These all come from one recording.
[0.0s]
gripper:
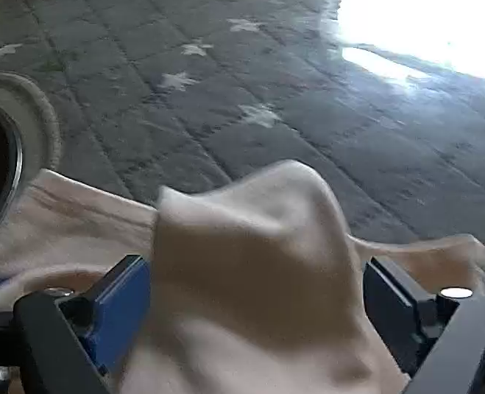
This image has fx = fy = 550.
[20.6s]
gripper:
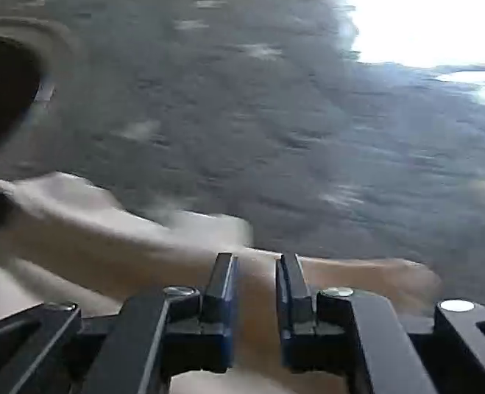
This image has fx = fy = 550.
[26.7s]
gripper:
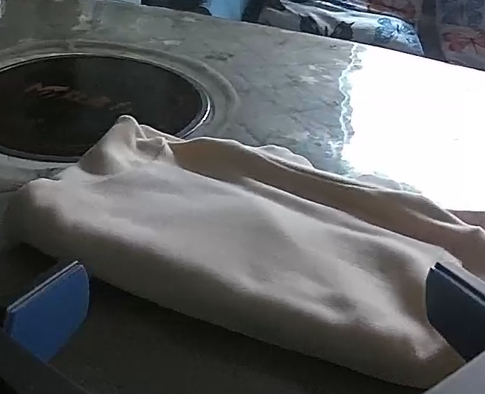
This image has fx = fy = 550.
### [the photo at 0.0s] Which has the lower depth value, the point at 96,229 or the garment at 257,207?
The garment at 257,207.

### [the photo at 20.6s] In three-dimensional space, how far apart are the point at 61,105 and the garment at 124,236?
6.5 inches.

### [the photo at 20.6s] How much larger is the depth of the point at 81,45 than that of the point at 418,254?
6.7 inches.

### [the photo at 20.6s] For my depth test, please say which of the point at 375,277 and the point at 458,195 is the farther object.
The point at 458,195.

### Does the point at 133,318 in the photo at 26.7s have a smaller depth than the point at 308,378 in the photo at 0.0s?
No.

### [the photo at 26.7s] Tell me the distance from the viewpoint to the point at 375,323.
9.6 inches.

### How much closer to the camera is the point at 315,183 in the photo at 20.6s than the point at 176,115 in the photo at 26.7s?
8.0 inches.

